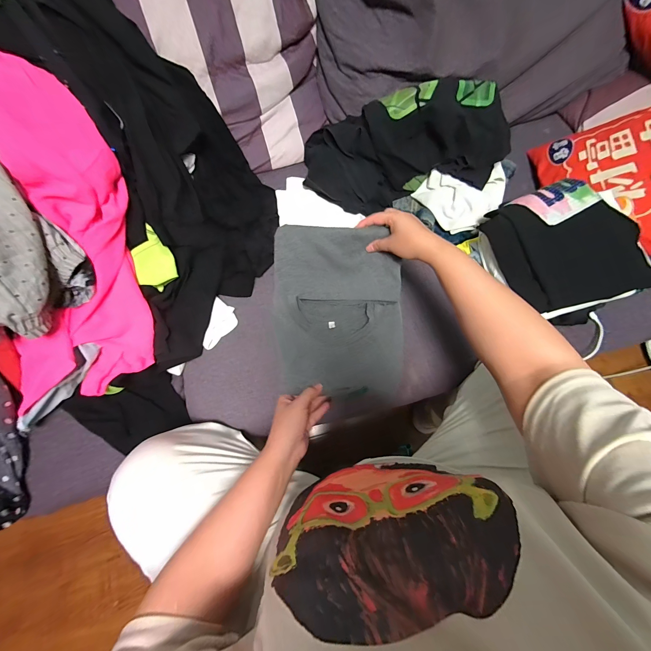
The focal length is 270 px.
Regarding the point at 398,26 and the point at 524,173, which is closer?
the point at 398,26

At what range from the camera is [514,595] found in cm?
18.7

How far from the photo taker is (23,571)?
30.14 inches

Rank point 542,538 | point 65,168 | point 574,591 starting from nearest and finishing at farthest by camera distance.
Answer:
1. point 574,591
2. point 542,538
3. point 65,168

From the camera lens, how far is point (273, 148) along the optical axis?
2.193 ft

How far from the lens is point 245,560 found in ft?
1.045

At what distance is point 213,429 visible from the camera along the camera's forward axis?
504 mm

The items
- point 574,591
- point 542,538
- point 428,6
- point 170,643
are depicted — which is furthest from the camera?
point 428,6

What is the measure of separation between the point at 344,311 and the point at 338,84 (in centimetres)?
53.6

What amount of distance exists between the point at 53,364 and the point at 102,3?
596 millimetres

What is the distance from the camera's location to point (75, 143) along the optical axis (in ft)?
1.437

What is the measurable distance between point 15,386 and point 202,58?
2.376ft

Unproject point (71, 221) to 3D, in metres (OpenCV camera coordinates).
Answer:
(-0.438, -0.180, 0.471)

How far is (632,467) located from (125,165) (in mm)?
765

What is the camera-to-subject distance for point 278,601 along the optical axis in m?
0.218

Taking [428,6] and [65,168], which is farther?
[428,6]

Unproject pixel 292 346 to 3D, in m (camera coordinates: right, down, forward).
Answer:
(-0.059, 0.037, 0.485)

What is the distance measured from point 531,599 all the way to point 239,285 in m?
0.606

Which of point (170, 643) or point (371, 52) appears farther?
point (371, 52)

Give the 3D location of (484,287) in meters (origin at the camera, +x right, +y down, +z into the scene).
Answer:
(0.222, -0.053, 0.382)

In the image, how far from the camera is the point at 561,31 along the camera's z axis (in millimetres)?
643

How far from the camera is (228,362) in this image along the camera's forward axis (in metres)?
0.578

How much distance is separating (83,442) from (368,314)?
0.598 meters
